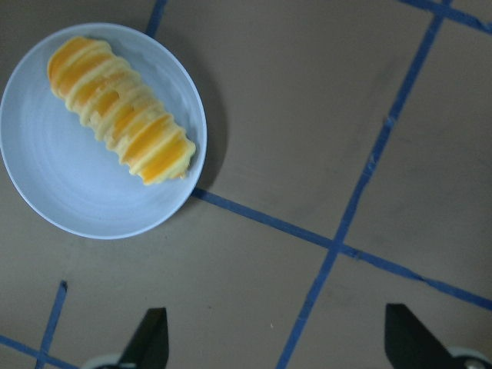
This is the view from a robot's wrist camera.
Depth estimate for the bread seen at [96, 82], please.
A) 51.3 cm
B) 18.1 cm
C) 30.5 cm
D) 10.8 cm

C

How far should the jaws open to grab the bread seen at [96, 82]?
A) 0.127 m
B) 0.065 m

B

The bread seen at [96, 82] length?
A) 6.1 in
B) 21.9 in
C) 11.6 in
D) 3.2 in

A

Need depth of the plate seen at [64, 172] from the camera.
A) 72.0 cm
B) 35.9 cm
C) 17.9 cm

B

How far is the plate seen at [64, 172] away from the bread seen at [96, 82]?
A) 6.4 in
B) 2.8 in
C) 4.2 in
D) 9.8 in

C

